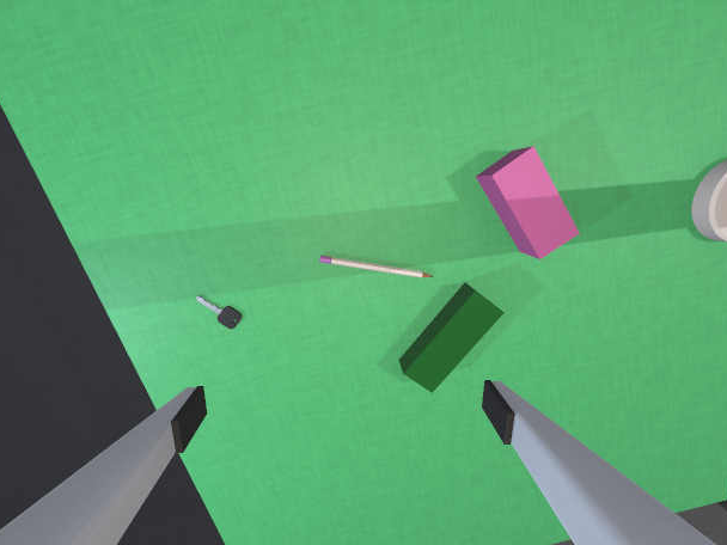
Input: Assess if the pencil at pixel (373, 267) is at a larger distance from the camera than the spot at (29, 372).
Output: No
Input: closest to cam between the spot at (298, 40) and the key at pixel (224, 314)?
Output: The spot at (298, 40)
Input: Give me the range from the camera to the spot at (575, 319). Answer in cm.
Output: 38.1 cm
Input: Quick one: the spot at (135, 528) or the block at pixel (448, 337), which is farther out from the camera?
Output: The spot at (135, 528)
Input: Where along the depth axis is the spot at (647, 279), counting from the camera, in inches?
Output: 14.7 in
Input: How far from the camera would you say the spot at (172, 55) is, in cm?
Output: 28.7 cm
